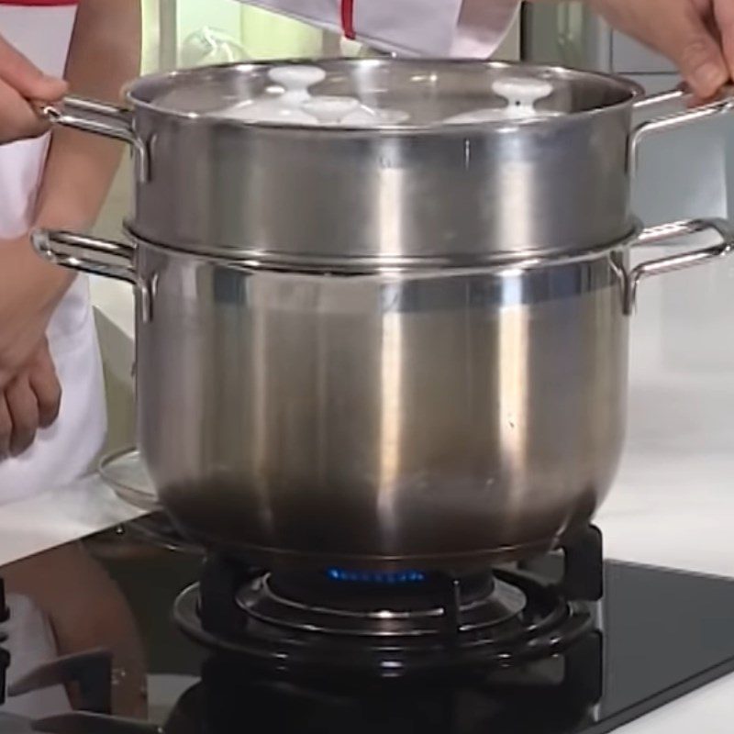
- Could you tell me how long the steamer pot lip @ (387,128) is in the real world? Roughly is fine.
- 0.3m.
